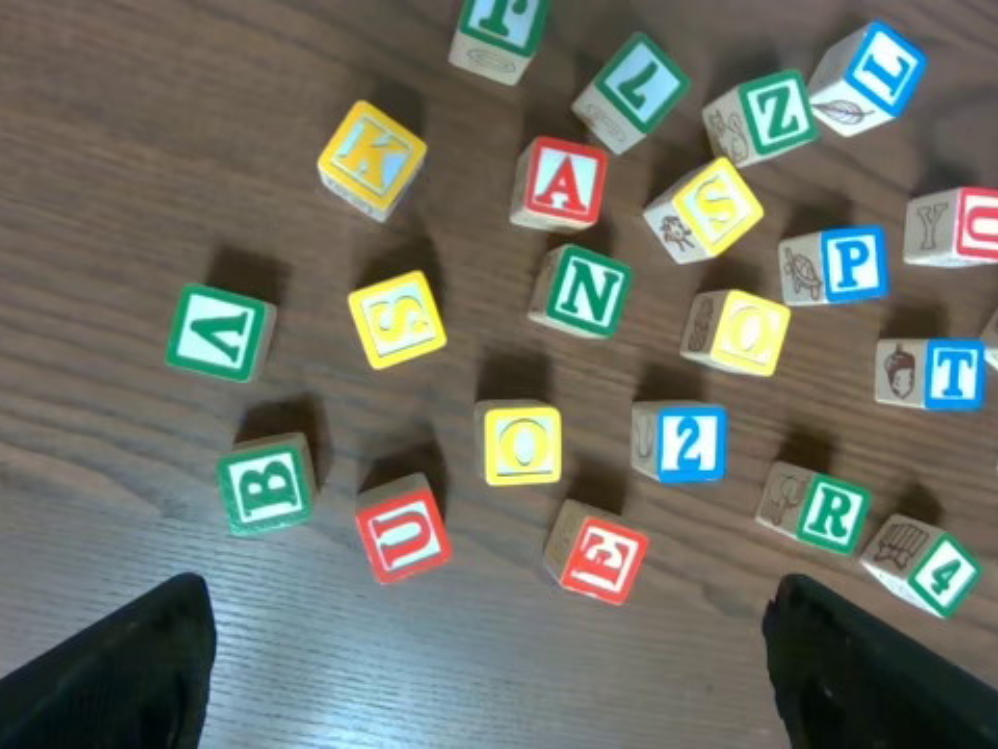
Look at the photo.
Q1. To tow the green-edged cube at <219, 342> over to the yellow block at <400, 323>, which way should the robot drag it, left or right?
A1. right

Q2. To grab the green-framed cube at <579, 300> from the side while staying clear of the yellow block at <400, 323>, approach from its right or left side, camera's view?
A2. right

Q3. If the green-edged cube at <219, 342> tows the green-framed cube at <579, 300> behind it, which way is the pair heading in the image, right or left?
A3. left

